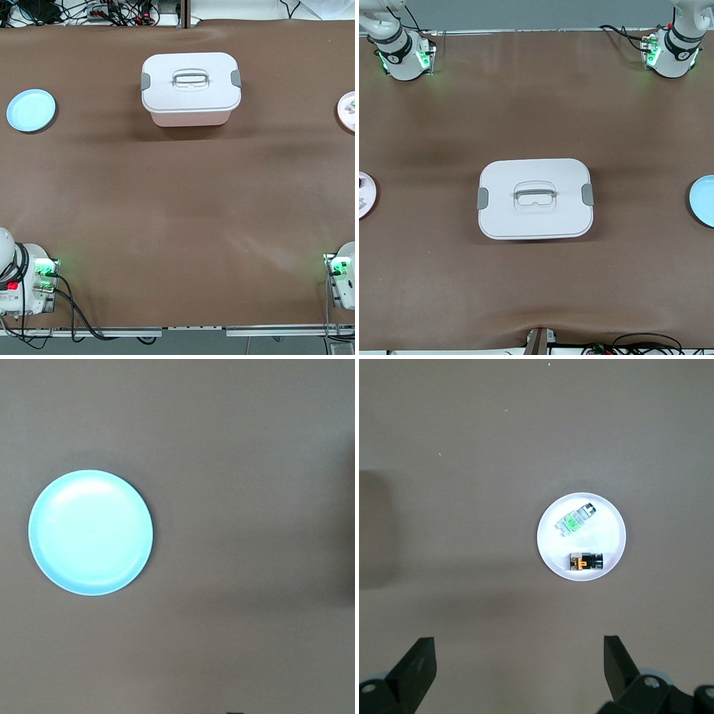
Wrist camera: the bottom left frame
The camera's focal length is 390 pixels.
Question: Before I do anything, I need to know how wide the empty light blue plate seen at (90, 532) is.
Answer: 185 mm or so.

